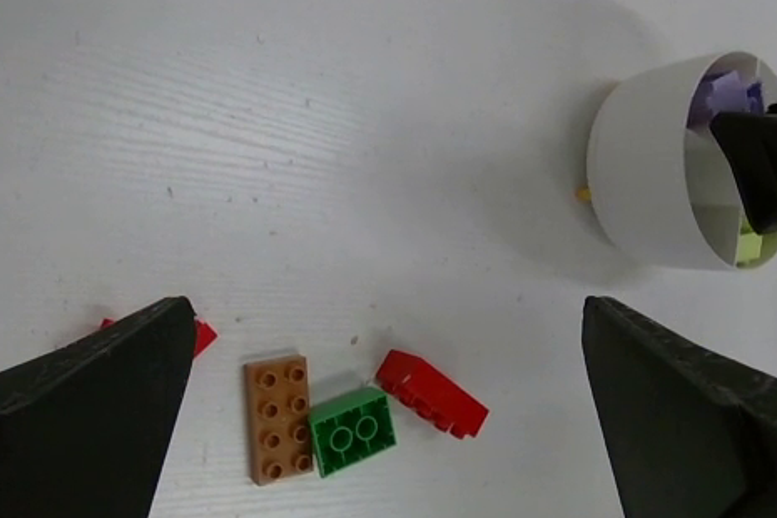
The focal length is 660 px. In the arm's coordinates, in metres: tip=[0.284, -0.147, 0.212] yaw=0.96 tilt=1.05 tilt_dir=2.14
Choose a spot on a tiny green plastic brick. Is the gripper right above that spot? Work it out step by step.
Tiny green plastic brick: pixel (350, 426)
Where the gripper would land: (165, 288)
Gap right in the image ≈ 0.094 m
Gap up in the image ≈ -0.077 m
Image right, in the arm's axes = (cos(yaw), sin(yaw)) = (cos(0.96), sin(0.96)) = (0.574, 0.819)
Image up, in the arm's axes = (-sin(yaw), cos(yaw)) = (-0.819, 0.574)
Move = gap right × image right + gap up × image up = 0.094 × (0.574, 0.819) + (-0.077) × (-0.819, 0.574) = (0.117, 0.033) m
Target = tip + move = (0.284, -0.147) + (0.117, 0.033) = (0.401, -0.114) m
Distance to move = √(0.117² + 0.033²) = 0.122 m
Lined up (within 0.02 m)? 0.122 ≥ 0.02, so no
